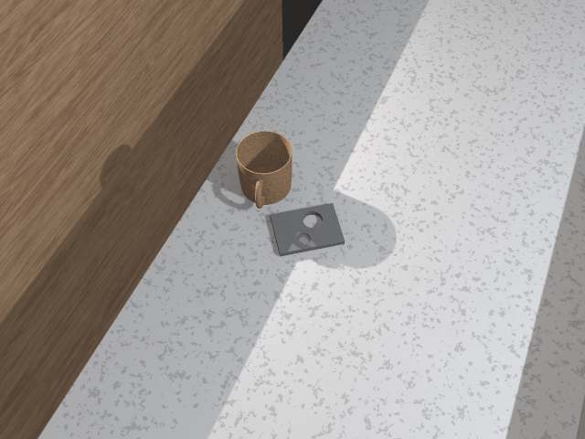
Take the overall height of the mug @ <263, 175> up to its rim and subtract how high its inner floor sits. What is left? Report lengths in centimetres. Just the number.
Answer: 8.4
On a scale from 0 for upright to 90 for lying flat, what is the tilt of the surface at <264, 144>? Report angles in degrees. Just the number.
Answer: 1
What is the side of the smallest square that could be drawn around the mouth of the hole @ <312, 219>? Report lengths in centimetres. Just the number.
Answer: 3.2
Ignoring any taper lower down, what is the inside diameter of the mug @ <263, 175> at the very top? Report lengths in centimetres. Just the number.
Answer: 8.7
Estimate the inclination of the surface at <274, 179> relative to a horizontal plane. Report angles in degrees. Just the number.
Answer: 89
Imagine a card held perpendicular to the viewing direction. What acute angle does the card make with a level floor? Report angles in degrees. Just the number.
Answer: 34
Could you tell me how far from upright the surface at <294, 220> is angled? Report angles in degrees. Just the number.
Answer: 90
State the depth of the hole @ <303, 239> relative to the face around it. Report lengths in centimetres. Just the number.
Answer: 0.3
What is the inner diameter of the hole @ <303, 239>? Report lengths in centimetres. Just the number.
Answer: 2.4
